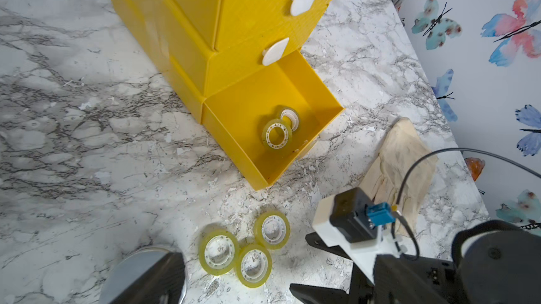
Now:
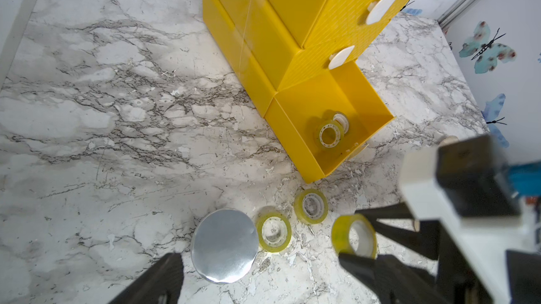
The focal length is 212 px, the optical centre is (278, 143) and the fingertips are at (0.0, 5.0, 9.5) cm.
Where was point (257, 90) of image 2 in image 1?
[186, 94]
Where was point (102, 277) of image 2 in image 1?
out of view
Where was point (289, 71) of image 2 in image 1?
[210, 76]
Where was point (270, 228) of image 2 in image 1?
[216, 247]
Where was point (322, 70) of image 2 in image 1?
[258, 66]
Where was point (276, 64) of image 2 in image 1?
[196, 68]
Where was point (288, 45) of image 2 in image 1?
[200, 48]
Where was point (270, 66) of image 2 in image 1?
[190, 69]
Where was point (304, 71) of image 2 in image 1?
[233, 72]
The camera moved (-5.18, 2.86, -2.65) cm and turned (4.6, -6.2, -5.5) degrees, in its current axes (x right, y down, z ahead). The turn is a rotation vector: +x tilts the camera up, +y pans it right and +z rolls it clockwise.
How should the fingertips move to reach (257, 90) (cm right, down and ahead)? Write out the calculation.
In image 1: (186, 94)
Lens distortion: small
With the camera's turn undone = (186, 94) rotated by (-4.6, 6.2, 5.5) degrees = (217, 106)
Disparity in x = 217 - 257 = -40 px
Pixels from centre = 217 - 278 = -61 px
Depth = (focal length * move right - pixels from centre * move ahead) / disparity = (212 * (-5.18) - (-61) * (-2.65)) / (-40) = (-1098.16 - 161.65) / (-40) = -1259.81 / (-40) = 31.5 cm
Right of the camera: about -3.1 cm
Down from the camera: about -7.4 cm
From the fingertips = (right, down, depth) - fingertips = (-3.1, -7.4, 31.5) - (0.0, 5.0, 9.5) = (-3.1, -12.4, 22.0) cm
Is that point where the fingertips would close? no
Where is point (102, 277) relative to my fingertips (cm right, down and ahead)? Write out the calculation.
In image 1: out of view, so can't triangulate
Depth: about 22.4 cm
Right of the camera: about -18.7 cm
Down from the camera: about 13.3 cm
From the fingertips = (right, down, depth) - fingertips = (-18.7, 13.3, 22.4) - (0.0, 5.0, 9.5) = (-18.7, 8.3, 12.9) cm
Is that point where the fingertips would close? no
